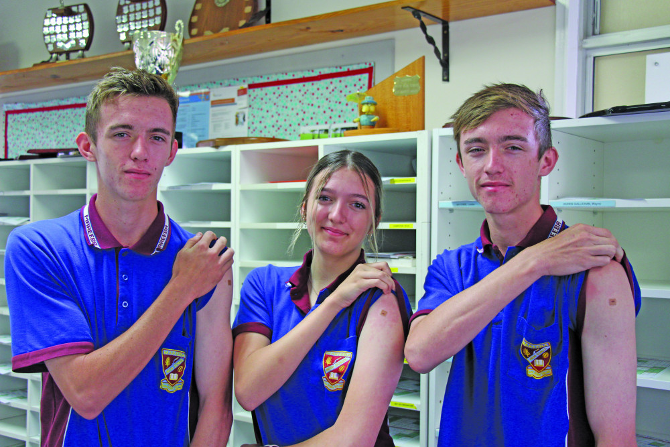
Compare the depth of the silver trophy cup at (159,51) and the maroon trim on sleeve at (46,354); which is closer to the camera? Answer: maroon trim on sleeve
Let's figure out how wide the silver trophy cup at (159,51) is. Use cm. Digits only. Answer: 15.9
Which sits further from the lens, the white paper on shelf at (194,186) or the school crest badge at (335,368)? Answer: white paper on shelf
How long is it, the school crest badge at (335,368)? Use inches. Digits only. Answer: 3.0
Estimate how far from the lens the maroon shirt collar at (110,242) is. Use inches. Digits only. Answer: 62.2
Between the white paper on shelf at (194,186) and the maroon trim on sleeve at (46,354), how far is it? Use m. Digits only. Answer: 1.323
